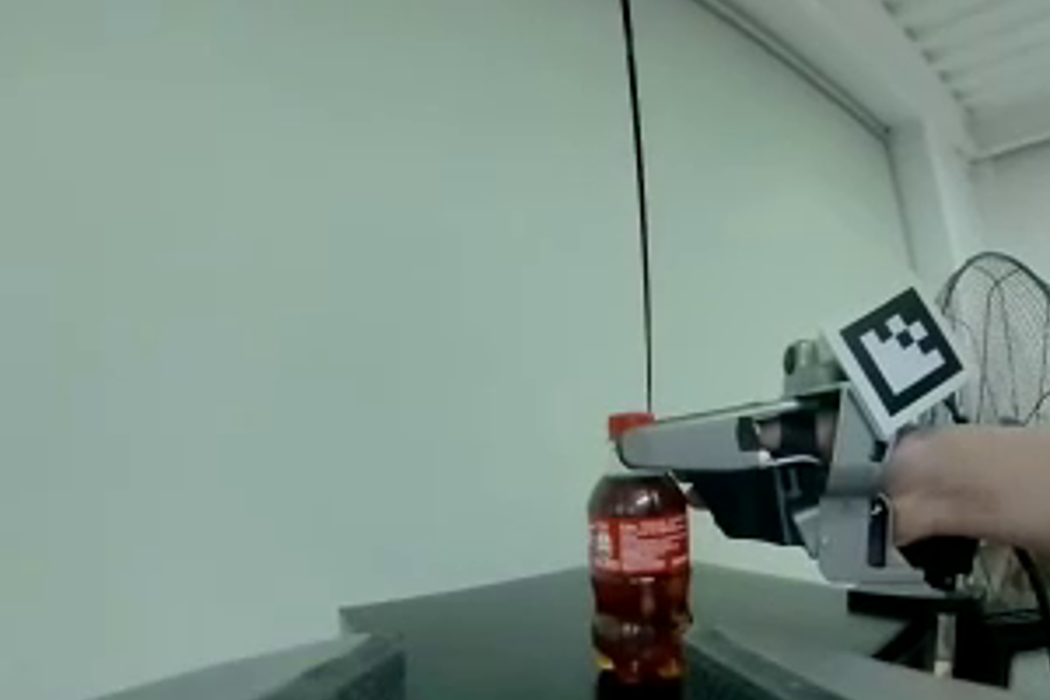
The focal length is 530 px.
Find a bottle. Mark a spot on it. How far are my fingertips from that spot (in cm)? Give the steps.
Where the fingertips would meet: pixel (590, 618), depth ~ 11.0 cm
Bottle: pixel (642, 544), depth ~ 27.9 cm
Ahead = object depth - fingertip depth = 27.9 - 11.0 = 16.9 cm
Right of the fingertips ~ 4.0 cm
Down from the fingertips ~ 3.9 cm
Total distance = sqrt(ahead**2 + right**2 + down**2) = sqrt(16.9**2 + 4.0**2 + 3.9**2) = 17.8 cm
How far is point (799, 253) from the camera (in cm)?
158.2
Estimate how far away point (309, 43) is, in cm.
78.9
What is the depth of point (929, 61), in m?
2.083
